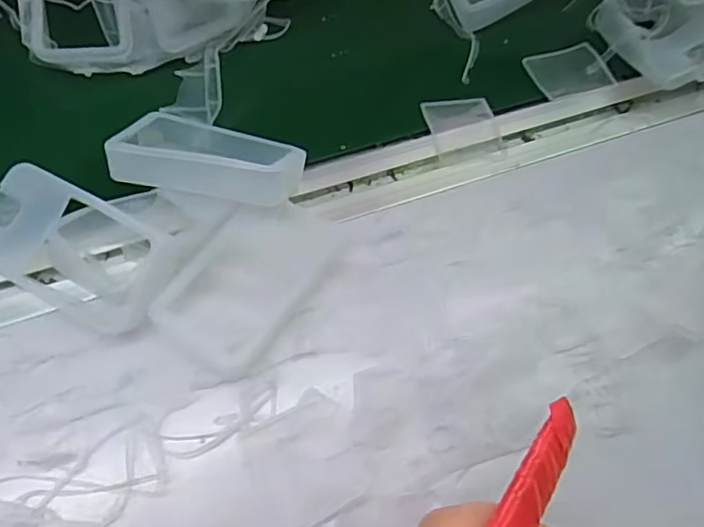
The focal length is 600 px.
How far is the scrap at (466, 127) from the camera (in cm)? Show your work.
Endpoints: (431, 134), (494, 116)
Real span ≈ 4.2 cm
Span in the image = √((494 − 431)² + (134 − 116)²) = 66 px
Distance = focal length × real span ÷ span in the image = 600 × 4.2 ÷ 66 = 38.2 cm
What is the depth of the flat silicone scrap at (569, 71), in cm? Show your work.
Endpoints: (521, 61), (616, 81)
Real span ≈ 6.7 cm
Span in the image = √((616 − 521)² + (81 − 61)²) = 97 px
Distance = focal length × real span ÷ span in the image = 600 × 6.7 ÷ 97 = 41.4 cm
